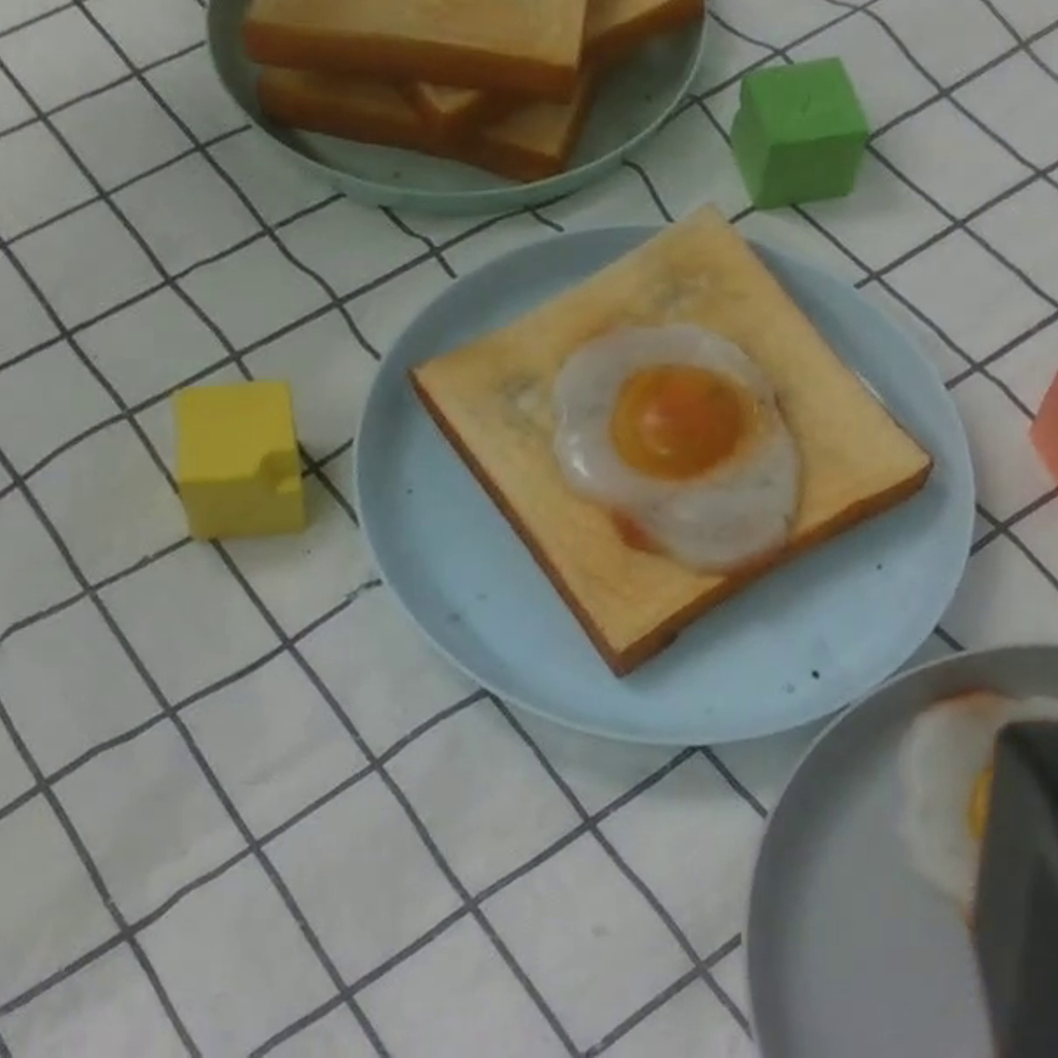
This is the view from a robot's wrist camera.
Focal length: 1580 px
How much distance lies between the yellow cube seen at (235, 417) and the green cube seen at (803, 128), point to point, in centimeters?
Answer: About 21.8 cm
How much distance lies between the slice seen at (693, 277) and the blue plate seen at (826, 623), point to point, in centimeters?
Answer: About 11.9 cm
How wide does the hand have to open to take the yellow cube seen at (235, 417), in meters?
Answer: About 0.035 m
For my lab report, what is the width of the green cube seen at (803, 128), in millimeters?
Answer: About 47 mm
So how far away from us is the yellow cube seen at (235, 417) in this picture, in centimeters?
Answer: About 47.6 cm
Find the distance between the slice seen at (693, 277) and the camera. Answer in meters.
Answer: About 0.509 m
